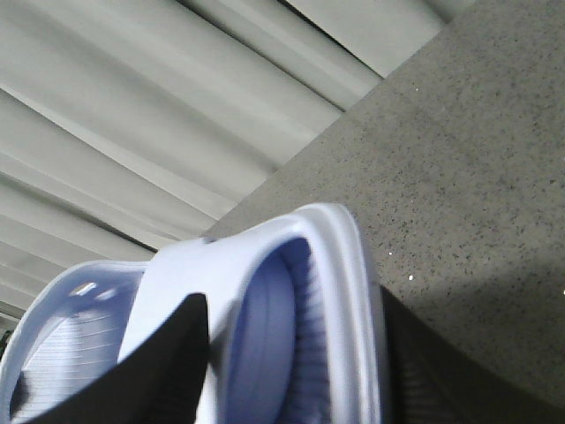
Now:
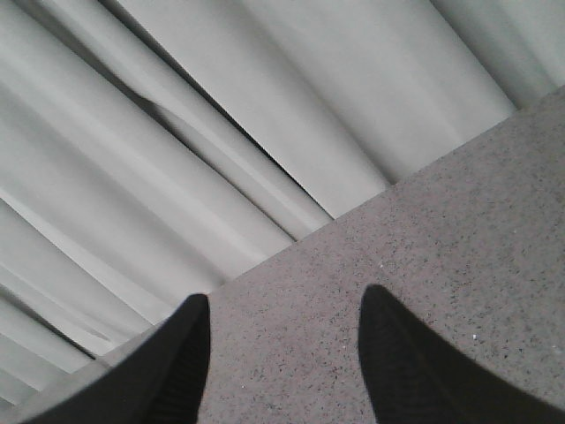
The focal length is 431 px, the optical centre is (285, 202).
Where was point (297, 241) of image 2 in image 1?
[347, 111]
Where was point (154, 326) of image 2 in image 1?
[219, 221]
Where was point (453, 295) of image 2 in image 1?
[535, 122]
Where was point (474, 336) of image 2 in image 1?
[564, 158]
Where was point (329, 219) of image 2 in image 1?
[379, 79]
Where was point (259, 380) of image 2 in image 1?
hidden
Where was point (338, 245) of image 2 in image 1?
[392, 103]
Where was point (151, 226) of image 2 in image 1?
[194, 122]
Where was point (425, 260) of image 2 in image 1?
[498, 93]
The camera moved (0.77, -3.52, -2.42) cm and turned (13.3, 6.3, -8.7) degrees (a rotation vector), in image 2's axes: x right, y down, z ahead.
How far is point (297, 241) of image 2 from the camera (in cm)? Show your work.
Same point in image 1: (347, 111)
Lens distortion: small
Without the rotation = (347, 111) rotated by (-13.3, -6.3, 8.7) degrees = (304, 219)
Shift in y = 219 - 241 = -22 px
Pixels from centre = 219 - 202 = 17 px
Depth = (focal length · move down - pixels from centre · move ahead) / shift = (431 · (-3.52) - 17 · (-2.42)) / (-22) = (-1517.12 - (-41.14)) / (-22) = -1475.98 / (-22) = 67.1 cm
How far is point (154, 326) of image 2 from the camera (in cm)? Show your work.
Same point in image 1: (219, 221)
Lens distortion: small
Without the rotation = (219, 221) rotated by (-13.3, -6.3, 8.7) degrees = (156, 311)
Shift in y = 311 - 326 = -15 px
Pixels from centre = 311 - 202 = 109 px
Depth = (focal length · move down - pixels from centre · move ahead) / shift = (431 · (-3.52) - 109 · (-2.42)) / (-15) = (-1517.12 - (-263.78)) / (-15) = -1253.34 / (-15) = 83.6 cm
